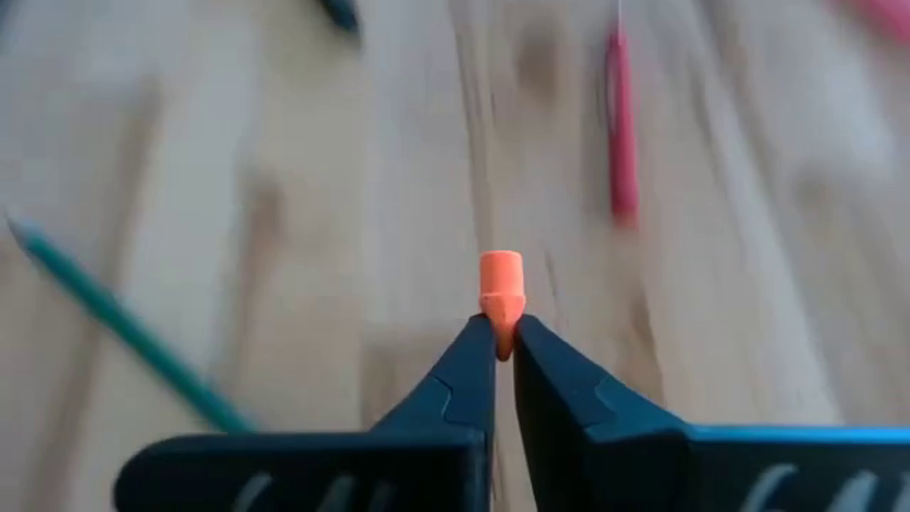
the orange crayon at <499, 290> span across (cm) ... 1.0
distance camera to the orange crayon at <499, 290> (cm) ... 10.6
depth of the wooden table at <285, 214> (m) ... 0.161
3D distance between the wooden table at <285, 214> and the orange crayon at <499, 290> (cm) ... 9.3
